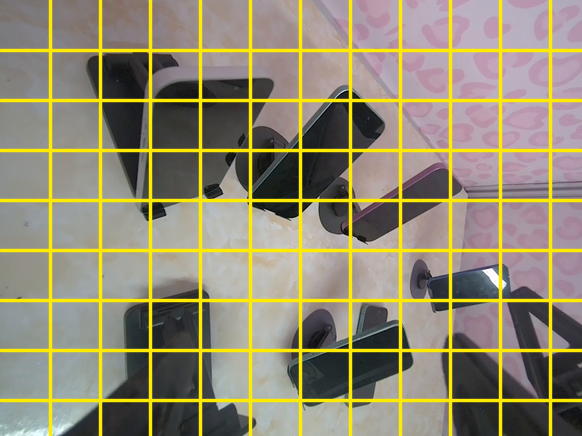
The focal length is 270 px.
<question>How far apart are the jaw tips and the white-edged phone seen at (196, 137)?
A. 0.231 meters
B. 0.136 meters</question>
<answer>B.</answer>
